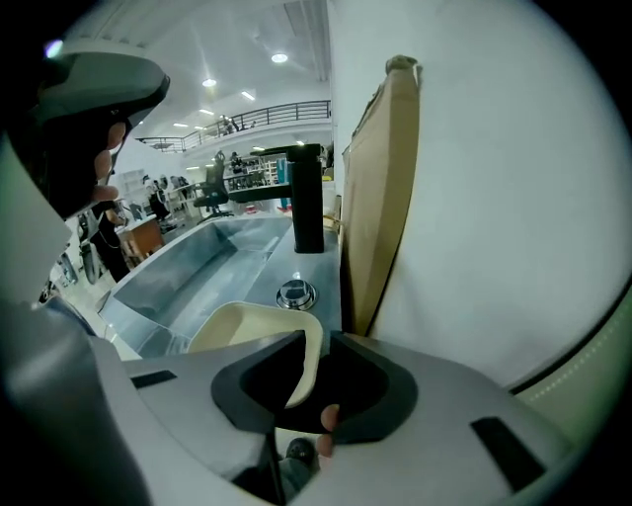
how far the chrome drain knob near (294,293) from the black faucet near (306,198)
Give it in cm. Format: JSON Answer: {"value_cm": 14.1}
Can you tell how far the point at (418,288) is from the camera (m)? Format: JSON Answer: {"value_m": 0.071}
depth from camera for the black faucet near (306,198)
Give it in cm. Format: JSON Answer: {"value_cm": 22.0}
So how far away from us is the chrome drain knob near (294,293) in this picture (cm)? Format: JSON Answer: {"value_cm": 17.4}
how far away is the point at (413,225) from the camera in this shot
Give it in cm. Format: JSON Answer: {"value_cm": 7.7}
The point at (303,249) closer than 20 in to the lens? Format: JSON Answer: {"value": true}
